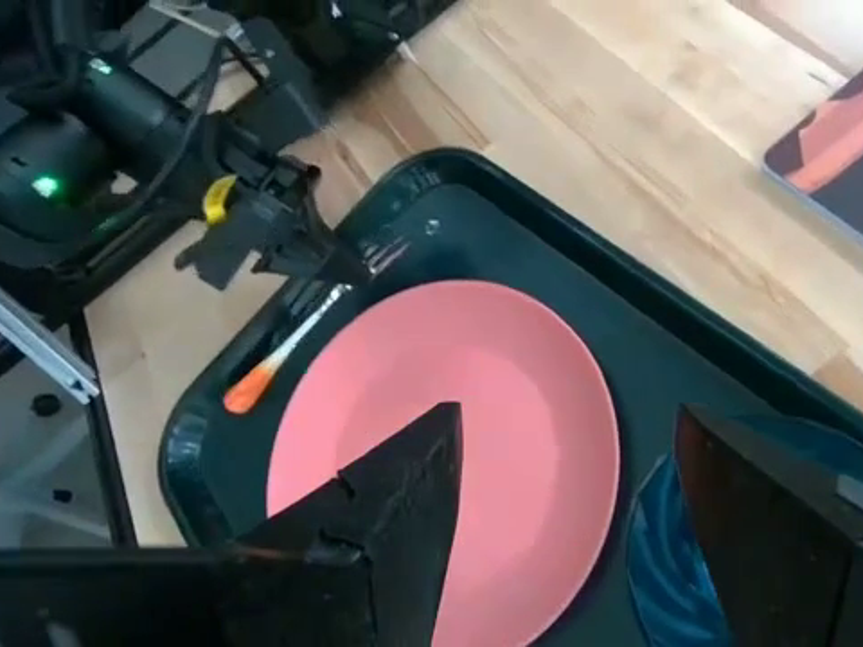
right or left: to end up in the horizontal centre of the frame, which way does the cup at pixel (x=664, y=538) move? -> left
If the gripper stays put, does the orange handle at pixel (x=258, y=378) need to shift left to align with it? (Y/N) -> N
In the image, to move the orange handle at pixel (x=258, y=378) to the cup at pixel (x=664, y=538), is the direction down or up? -> down
Would the fingertips overshoot the orange handle at pixel (x=258, y=378) if the gripper advanced 0.44 meters? (Y/N) -> Y
